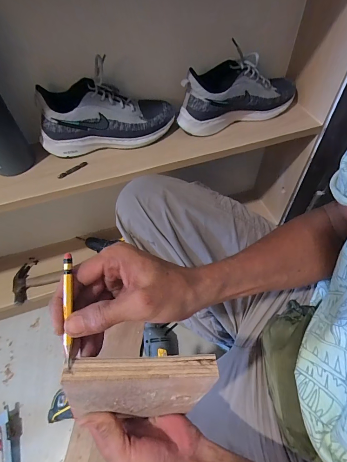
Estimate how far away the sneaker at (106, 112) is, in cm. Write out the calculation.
Edge pixels: (38, 106), (174, 106)
True size across the view ≈ 26.9 cm
Size in the image = 174 - 38 = 136 px
Focal length ≈ 270 px
Distance from the camera = focal length · true size / size in the image = 270 · 26.9 / 136 = 53.4 cm
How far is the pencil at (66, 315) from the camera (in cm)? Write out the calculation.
Edge pixels: (69, 253), (68, 369)
True size across the view ≈ 10.4 cm
Size in the image = √((69 - 68)² + (369 - 253)²) = 116 px
Distance from the camera = focal length · true size / size in the image = 270 · 10.4 / 116 = 24.2 cm
